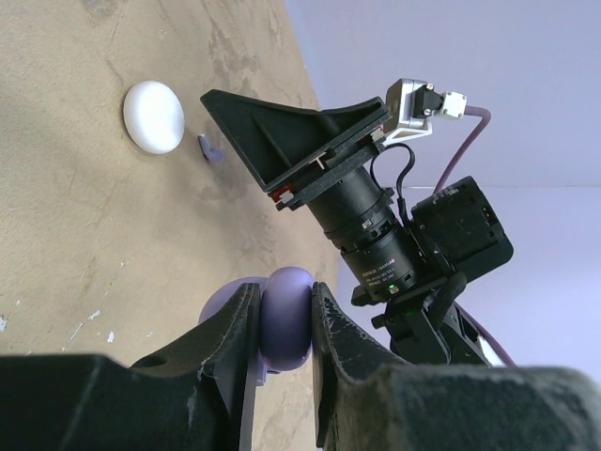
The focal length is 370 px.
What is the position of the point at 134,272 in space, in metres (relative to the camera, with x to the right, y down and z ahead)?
(-0.122, 0.031, 0.259)

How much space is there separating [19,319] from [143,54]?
0.623ft

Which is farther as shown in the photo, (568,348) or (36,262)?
(568,348)

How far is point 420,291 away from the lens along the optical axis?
0.287 metres

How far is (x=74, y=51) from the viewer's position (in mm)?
210

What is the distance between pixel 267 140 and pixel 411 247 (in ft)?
0.468

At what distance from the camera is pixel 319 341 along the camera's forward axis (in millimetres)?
87

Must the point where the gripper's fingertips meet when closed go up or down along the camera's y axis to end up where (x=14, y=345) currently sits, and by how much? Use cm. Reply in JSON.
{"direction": "down", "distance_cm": 3.4}

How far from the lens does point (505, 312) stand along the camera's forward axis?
0.777 metres

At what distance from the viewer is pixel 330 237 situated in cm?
29.6

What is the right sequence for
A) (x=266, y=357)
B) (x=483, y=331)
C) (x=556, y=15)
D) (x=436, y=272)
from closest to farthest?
(x=266, y=357) < (x=436, y=272) < (x=483, y=331) < (x=556, y=15)

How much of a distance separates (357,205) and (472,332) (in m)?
0.156

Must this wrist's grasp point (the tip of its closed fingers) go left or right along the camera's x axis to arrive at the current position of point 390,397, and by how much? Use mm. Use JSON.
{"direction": "right", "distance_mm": 16}

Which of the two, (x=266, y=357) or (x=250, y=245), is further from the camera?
(x=250, y=245)

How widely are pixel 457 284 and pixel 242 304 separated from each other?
0.692 feet

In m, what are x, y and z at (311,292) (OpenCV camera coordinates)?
(0.002, 0.023, 0.133)

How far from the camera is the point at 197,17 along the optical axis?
32.1 cm

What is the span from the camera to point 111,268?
0.785 feet

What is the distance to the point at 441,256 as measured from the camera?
10.97 inches

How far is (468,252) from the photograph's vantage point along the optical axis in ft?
0.904

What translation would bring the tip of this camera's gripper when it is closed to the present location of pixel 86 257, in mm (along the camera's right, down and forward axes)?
(-125, -7, 73)

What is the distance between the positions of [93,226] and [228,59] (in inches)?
9.13

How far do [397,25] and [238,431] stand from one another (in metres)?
0.604

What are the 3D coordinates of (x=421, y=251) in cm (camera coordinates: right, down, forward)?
(9.3, 1.8, 29.2)

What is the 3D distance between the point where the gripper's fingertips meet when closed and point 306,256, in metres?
0.497

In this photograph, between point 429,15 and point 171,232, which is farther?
point 429,15

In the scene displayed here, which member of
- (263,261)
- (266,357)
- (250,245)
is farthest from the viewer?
(263,261)
